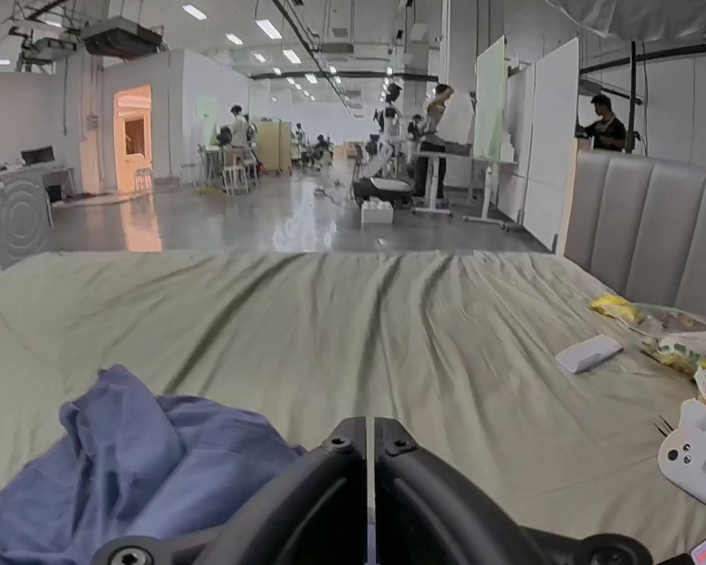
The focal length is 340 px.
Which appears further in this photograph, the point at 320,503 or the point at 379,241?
the point at 379,241

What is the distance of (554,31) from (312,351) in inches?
306.93

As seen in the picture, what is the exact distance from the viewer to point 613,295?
67.5cm

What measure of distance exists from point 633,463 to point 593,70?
31.681ft

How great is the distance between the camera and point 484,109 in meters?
3.61

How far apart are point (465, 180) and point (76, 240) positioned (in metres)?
5.48

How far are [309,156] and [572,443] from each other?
6772mm

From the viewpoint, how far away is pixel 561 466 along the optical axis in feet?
0.97

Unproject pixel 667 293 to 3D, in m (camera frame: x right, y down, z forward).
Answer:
(0.654, 0.026, 0.511)

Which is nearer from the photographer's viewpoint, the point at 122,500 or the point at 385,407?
the point at 122,500

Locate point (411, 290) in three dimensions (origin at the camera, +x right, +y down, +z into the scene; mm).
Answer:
(124, 18, 722)

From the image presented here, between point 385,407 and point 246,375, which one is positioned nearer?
point 385,407

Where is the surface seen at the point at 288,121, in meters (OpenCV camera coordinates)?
(-1.342, -3.280, 6.436)

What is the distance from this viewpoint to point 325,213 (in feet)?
12.95

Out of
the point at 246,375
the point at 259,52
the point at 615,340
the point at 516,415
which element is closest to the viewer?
the point at 516,415

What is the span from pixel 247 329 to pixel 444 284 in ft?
1.45

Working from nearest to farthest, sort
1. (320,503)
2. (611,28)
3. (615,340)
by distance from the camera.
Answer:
(320,503) → (615,340) → (611,28)

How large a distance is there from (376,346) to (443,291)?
0.840ft

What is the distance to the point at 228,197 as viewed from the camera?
4.93 m

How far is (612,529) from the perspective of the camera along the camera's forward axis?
209 millimetres

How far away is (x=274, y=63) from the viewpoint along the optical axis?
248.45 inches

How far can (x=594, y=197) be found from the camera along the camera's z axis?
759 millimetres

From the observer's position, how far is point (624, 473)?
0.27 meters
